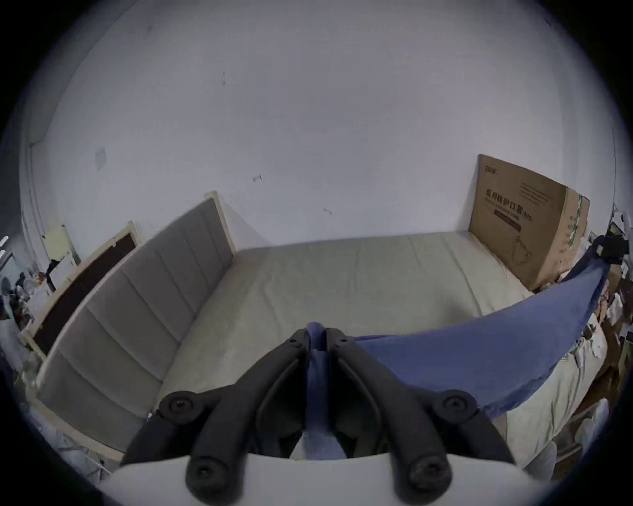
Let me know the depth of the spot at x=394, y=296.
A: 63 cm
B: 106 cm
A: 63 cm

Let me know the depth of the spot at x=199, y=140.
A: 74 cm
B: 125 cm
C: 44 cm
A: 74 cm

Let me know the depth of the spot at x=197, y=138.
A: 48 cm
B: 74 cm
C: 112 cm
B: 74 cm

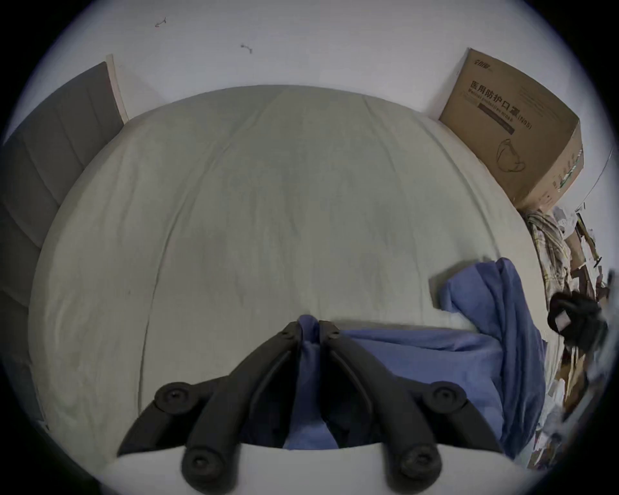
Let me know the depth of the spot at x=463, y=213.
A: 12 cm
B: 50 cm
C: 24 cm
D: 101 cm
C: 24 cm

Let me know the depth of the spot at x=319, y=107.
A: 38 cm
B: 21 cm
A: 38 cm

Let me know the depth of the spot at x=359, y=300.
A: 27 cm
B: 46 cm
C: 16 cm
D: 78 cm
C: 16 cm

